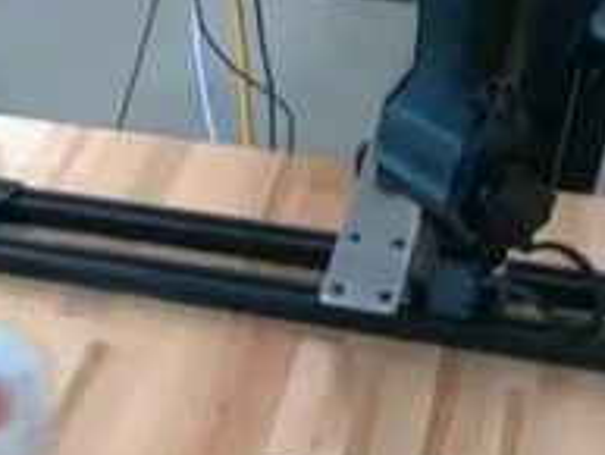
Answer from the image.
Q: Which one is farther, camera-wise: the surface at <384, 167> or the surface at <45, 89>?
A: For the surface at <384, 167> versus the surface at <45, 89>, the deeper object is the surface at <45, 89>.
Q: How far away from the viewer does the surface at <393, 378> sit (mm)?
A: The surface at <393, 378> appears at a camera distance of 624 mm.
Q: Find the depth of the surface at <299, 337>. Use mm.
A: The camera sees the surface at <299, 337> at a depth of 651 mm.
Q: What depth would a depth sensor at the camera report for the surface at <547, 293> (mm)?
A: The photo places the surface at <547, 293> at a depth of 670 mm.
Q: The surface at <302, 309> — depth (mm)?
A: The surface at <302, 309> sits 656 mm from the camera.
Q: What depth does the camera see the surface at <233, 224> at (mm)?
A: Measured from the camera, the surface at <233, 224> is 716 mm away.
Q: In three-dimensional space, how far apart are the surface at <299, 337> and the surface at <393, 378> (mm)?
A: The estimated distance from the surface at <393, 378> to the surface at <299, 337> is 68 mm.
